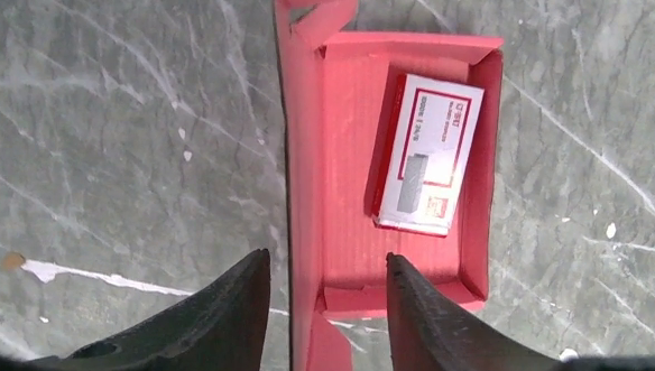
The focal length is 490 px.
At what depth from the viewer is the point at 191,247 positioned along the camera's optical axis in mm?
243

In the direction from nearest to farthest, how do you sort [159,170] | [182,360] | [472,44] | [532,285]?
[182,360] → [472,44] → [159,170] → [532,285]

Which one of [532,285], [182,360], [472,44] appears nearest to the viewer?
[182,360]

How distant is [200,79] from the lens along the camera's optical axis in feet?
0.751

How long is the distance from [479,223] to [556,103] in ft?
0.244

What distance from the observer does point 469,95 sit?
221 mm

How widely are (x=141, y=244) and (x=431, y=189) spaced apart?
0.144 metres

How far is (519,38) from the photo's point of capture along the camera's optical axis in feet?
0.773

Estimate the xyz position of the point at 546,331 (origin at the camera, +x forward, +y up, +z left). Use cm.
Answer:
(26.8, -8.3, -12.5)

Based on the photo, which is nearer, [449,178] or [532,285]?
[449,178]

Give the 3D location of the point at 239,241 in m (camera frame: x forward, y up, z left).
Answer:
(0.245, -0.028, 0.044)

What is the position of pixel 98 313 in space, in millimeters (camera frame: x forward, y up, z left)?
(246, -65, 116)

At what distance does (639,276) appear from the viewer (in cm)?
26.6

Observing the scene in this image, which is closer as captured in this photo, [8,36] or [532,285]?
[8,36]

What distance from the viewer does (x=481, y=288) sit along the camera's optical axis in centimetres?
23.8

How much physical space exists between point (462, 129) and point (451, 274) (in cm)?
7.9

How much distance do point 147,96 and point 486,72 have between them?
0.158 m

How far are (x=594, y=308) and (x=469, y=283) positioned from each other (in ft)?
0.278

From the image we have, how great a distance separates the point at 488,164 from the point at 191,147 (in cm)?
14.1

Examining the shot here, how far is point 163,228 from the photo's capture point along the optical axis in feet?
0.789

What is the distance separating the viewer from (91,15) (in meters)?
0.220

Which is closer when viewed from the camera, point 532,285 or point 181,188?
point 181,188

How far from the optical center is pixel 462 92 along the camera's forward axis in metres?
0.221
